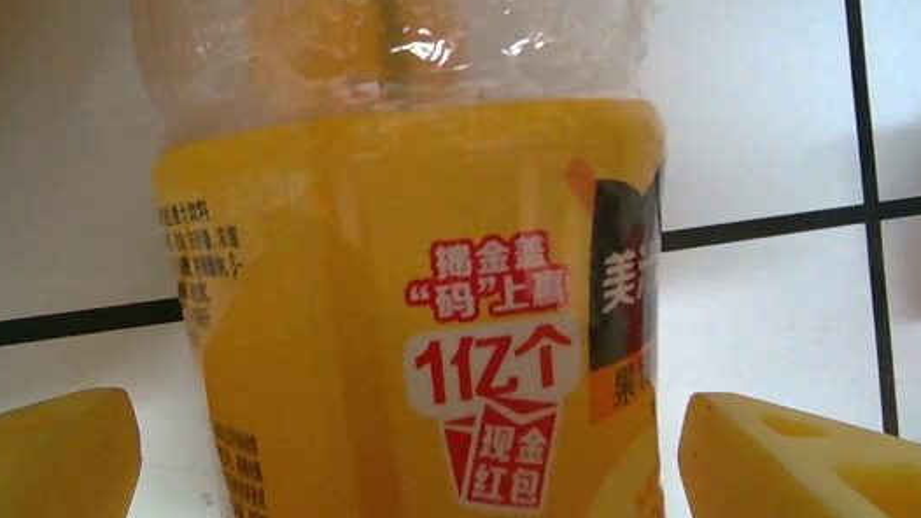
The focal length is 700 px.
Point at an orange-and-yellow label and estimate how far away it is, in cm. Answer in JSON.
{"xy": [421, 289], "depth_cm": 6.1}
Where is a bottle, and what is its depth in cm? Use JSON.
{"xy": [405, 329], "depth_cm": 6.1}
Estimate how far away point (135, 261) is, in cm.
11.3
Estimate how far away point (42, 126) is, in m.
0.11
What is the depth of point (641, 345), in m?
0.07
